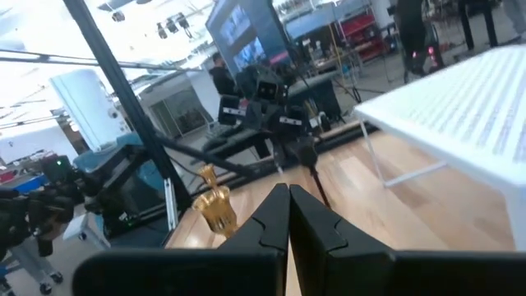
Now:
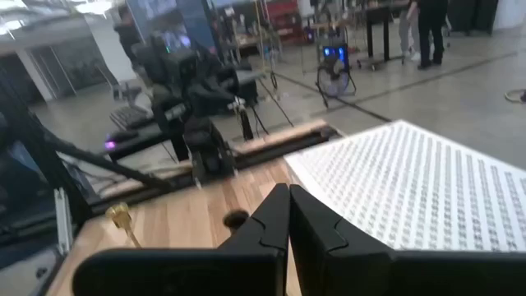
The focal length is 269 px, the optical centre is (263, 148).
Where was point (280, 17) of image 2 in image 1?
[357, 33]
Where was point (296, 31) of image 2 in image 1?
[376, 44]
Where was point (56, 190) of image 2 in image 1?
[165, 180]
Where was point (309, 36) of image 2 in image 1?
[391, 46]
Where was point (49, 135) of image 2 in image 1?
[159, 134]
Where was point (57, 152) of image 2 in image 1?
[165, 147]
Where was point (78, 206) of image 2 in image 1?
[181, 198]
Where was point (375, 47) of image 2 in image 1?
[476, 38]
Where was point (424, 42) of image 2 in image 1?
out of view
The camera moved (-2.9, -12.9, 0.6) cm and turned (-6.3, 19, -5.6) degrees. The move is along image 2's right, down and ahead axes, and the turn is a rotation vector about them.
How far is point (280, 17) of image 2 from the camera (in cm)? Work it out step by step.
In image 1: (357, 33)
Lens distortion: small
Corrected for the turn = (357, 33) rotated by (6.3, -19, 5.6) degrees = (278, 10)
Shift in y = 10 − 17 = -7 px, too small to triangulate
Estimated depth ≈ 485.7 cm
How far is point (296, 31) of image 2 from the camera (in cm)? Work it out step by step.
In image 1: (376, 44)
Lens distortion: small
Corrected for the turn = (376, 44) rotated by (6.3, -19, 5.6) degrees = (294, 26)
Shift in y = 26 − 31 = -5 px, too small to triangulate
Estimated depth ≈ 498.5 cm
